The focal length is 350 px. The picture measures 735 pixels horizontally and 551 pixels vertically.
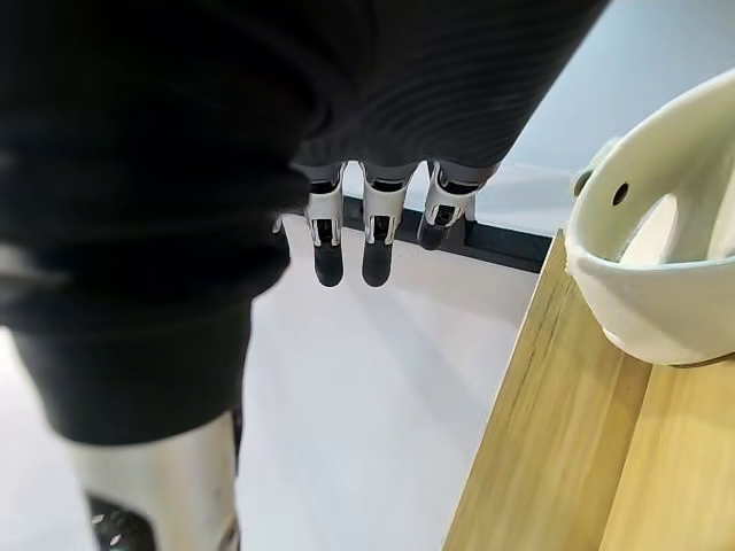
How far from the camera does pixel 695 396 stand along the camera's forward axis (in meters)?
0.118

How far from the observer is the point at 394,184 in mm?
106

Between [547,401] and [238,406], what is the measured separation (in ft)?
0.642

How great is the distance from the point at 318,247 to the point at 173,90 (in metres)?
0.108

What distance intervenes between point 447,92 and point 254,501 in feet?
1.088

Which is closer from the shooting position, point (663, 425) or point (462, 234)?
point (663, 425)

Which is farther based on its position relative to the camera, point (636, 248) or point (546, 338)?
point (546, 338)

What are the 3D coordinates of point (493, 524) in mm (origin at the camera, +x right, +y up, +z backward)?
(75, -130, -189)

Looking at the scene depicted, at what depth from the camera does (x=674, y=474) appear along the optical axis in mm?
115

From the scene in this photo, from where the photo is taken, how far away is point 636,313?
0.116 metres

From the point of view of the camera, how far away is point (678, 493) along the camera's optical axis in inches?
4.32

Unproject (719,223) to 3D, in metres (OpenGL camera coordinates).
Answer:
(0.103, 0.018, -0.096)

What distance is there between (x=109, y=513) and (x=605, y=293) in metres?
0.143

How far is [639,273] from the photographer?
102mm

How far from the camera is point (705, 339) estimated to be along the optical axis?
4.32 inches

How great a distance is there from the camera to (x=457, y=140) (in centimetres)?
6.7

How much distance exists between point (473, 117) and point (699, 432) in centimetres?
12.8

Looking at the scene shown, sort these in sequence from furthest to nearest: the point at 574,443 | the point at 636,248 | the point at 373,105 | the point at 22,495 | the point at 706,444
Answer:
the point at 22,495, the point at 574,443, the point at 636,248, the point at 706,444, the point at 373,105

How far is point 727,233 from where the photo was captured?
9.2cm

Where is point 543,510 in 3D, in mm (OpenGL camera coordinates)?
(99, -118, -182)

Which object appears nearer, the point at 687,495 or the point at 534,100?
the point at 534,100

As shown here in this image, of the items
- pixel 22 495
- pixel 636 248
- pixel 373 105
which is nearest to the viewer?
pixel 373 105

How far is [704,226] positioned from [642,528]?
10.7 cm
